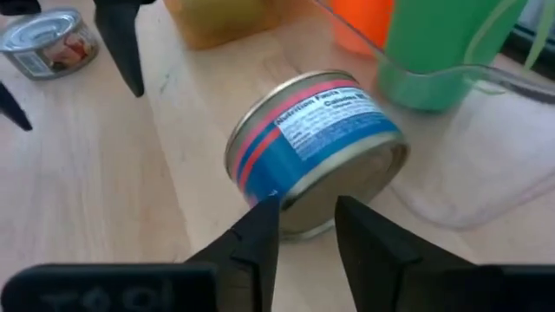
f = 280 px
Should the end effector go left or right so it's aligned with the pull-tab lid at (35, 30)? Left.
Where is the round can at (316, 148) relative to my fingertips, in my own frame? Right by 0.1 inches, up by 0.9 inches, forward by 0.1 inches.
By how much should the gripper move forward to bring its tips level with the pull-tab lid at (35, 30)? 8.5 inches.
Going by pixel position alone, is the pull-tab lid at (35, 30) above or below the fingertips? Above.
